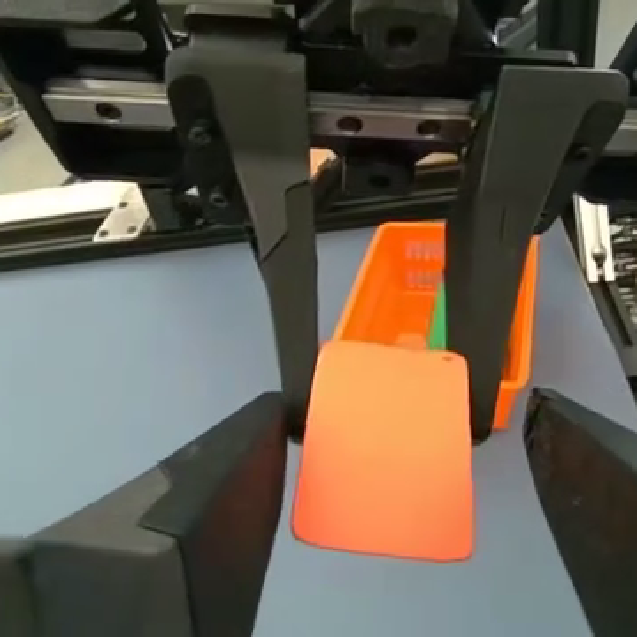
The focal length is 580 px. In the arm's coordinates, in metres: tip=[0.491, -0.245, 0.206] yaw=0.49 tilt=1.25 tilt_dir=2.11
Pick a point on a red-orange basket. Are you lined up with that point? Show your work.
Red-orange basket: at (391, 291)
Going straight down, the gripper lands at: (406, 423)
Offset right in the image ~ -0.006 m
Offset up in the image ~ 0.281 m
Image right, in the arm's axes = (cos(yaw), sin(yaw)) = (cos(0.49), sin(0.49)) = (0.882, 0.471)
Image up, in the arm's axes = (-sin(yaw), cos(yaw)) = (-0.471, 0.882)
Move = offset right * image right + offset up * image up = -0.006 * (0.882, 0.471) + 0.281 * (-0.471, 0.882) = (-0.138, 0.245) m
New position = tip + move = (0.491, -0.245) + (-0.138, 0.245) = (0.353, 0.000) m
Distance to move = sqrt((-0.138)**2 + 0.245**2) = 0.281 m
Lined up (within 0.02 m)? 0.281 >= 0.02, so no
